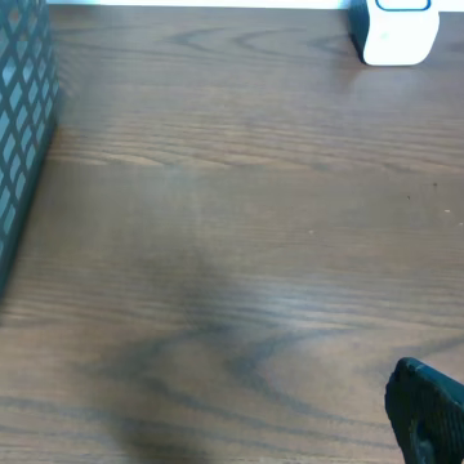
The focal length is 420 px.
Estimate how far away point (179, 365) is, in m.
0.330
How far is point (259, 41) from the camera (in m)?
0.591
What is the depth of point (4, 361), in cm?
33.0
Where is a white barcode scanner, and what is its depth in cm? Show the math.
Location: (396, 25)
Edge pixels: (352, 32), (436, 32)
Apparent size = 436 − 352 = 84 px
Physical size ≈ 10.4 cm
Depth = focal length × physical size / apparent size = 420 × 10.4 / 84 = 52.0 cm
